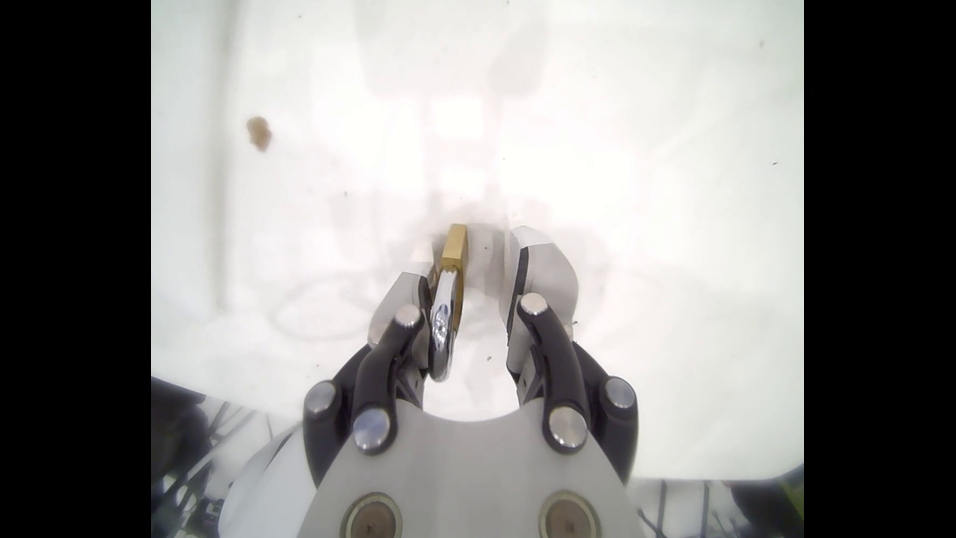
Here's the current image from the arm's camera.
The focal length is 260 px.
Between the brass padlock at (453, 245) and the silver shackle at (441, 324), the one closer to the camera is the silver shackle.
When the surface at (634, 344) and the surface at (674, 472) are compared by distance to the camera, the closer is the surface at (634, 344).
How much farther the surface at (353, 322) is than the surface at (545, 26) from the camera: 80 millimetres.
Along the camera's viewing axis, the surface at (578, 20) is 82 millimetres out.
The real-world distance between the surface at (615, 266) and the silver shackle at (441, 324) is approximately 100 millimetres.
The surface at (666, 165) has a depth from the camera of 108 millimetres.
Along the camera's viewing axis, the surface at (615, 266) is 136 millimetres out.
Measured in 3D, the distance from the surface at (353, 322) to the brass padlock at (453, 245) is 97 millimetres.
